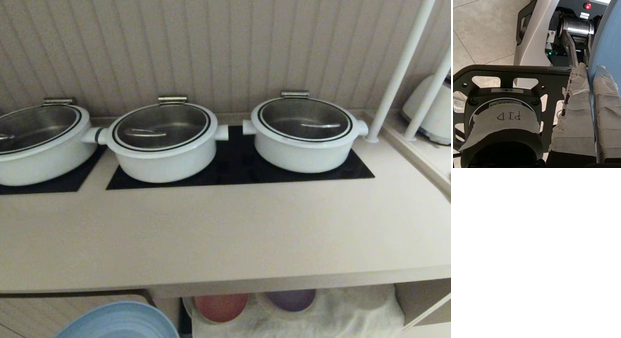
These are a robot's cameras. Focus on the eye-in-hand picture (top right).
I need the actual distance from pixel 585,52 to pixel 508,104, not the on-screen one. A rough figure will do.
around 28 in
How far does pixel 508,104 lie from the point of view of this shot? A rough figure will do.
around 10 in
What's the camera's distance to pixel 585,52? A rough figure will do.
around 35 in
Identify whichever of pixel 537,122 and pixel 499,25 lies farther from the camera.
pixel 499,25
Give the depth of pixel 490,110 relative to the camera. A rough figure will do.
around 10 in
